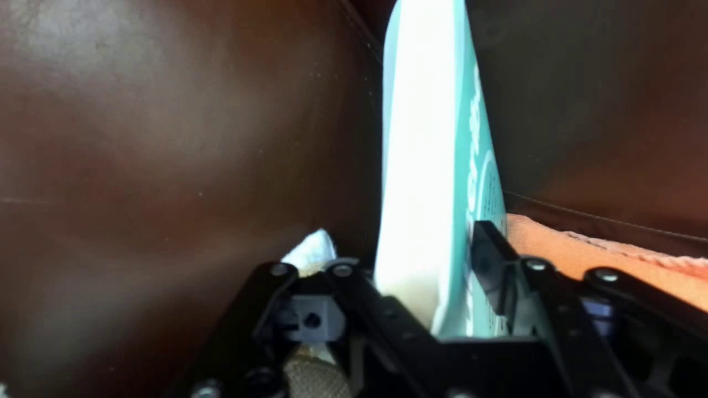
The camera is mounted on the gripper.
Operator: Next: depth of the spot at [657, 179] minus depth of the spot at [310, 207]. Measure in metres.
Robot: Taking the spot at [310, 207] as the reference, the spot at [657, 179] is farther away by 0.04 meters.
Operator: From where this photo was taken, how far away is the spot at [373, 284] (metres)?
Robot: The distance from the camera to the spot at [373, 284] is 0.12 meters.
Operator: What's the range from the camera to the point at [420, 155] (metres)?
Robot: In camera coordinates, the point at [420, 155] has a depth of 0.13 meters.
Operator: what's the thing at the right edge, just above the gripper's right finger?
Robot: a piece of orange cloth
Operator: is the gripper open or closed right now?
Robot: open, with its fingers apart
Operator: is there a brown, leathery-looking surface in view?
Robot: yes, a shiny brown surface fills much of the background.
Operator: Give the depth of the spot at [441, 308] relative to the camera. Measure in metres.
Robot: The depth of the spot at [441, 308] is 0.13 meters.
